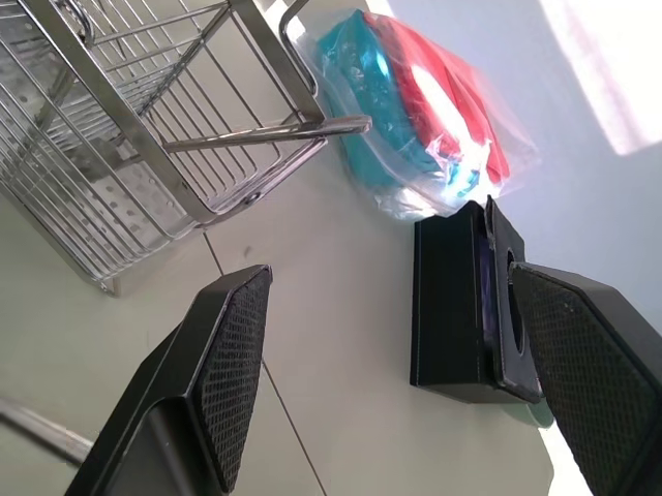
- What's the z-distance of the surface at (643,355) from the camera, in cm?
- 6.0 centimetres
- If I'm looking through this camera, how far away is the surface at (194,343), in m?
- 0.063 metres
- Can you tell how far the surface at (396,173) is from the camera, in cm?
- 40.5 centimetres
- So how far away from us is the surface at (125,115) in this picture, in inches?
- 4.9 inches
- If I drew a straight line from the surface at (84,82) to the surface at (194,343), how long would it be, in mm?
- 100 millimetres
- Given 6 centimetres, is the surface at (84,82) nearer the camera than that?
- No
